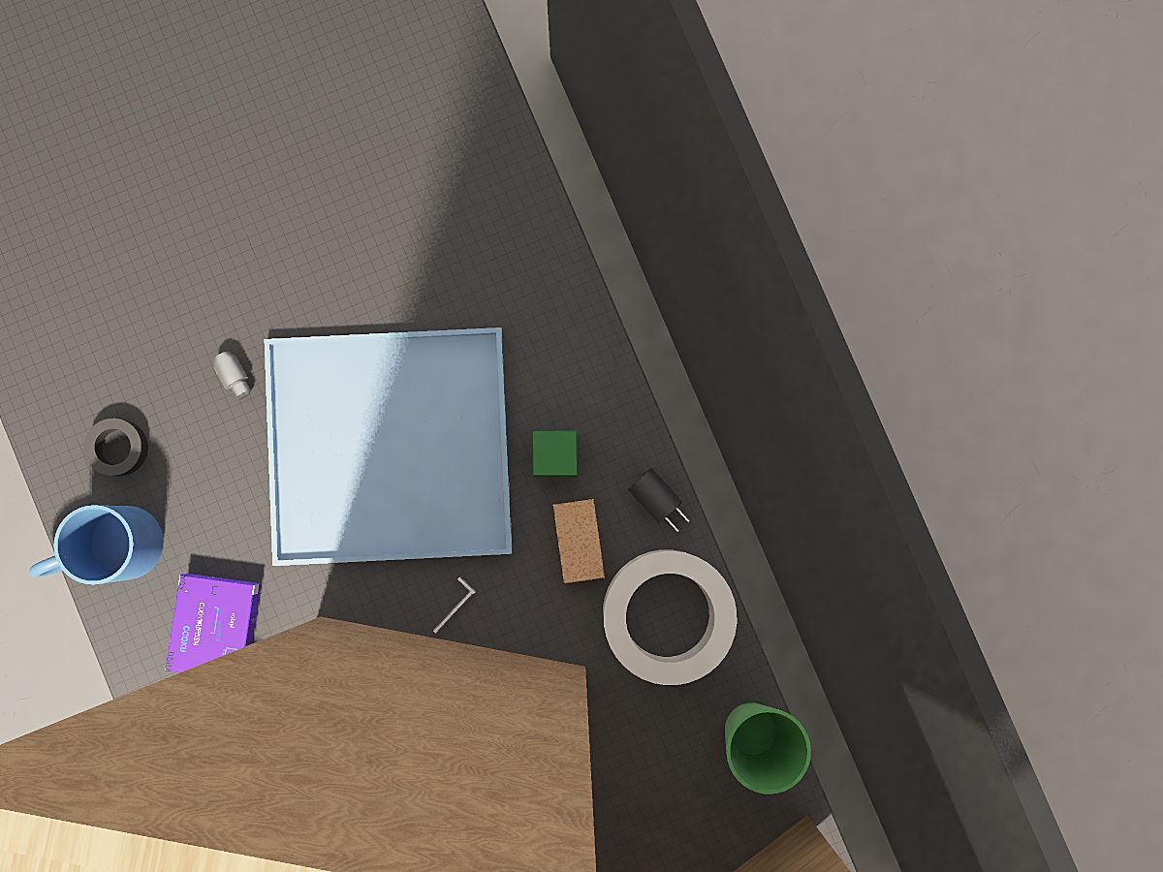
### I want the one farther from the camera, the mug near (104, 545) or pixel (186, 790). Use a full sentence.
In this photo, of the mug near (104, 545) and pixel (186, 790), the more distant one is the mug near (104, 545).

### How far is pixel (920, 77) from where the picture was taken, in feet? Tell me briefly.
From the lens, pixel (920, 77) is about 6.8 feet away.

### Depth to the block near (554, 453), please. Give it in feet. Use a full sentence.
From where the picture was taken, the block near (554, 453) is about 3.8 feet away.

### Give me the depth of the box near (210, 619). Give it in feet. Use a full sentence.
The distance between the lens and the box near (210, 619) is 3.9 feet.

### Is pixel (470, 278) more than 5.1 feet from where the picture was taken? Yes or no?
No.

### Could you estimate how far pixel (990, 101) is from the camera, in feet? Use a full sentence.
The estimated depth of pixel (990, 101) from the camera is 6.8 feet.

